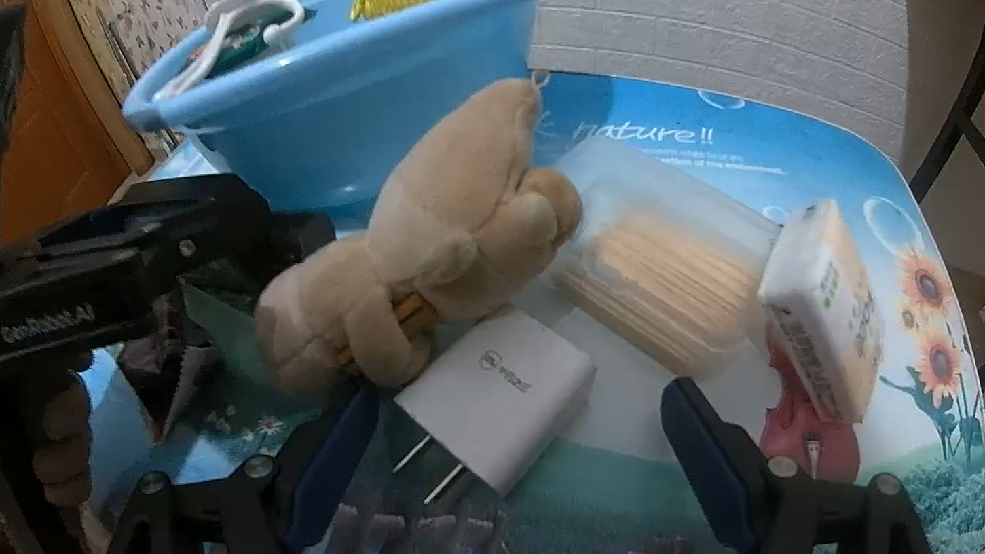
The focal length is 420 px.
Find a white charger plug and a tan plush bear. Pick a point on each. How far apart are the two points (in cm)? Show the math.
White charger plug: pixel (505, 400), depth ~ 10.2 cm
Tan plush bear: pixel (430, 244), depth ~ 9.6 cm
Offset in the image plane ~ 4.3 cm
Depth offset = 10.2 - 9.6 = 0.6 cm
Total distance = sqrt(offset in the image plane**2 + depth offset**2) = sqrt(4.3**2 + 0.6**2) = 4.3 cm
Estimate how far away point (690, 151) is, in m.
0.206
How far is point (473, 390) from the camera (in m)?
0.104
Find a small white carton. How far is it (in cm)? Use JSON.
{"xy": [824, 311], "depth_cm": 9.0}
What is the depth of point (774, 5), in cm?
46.6
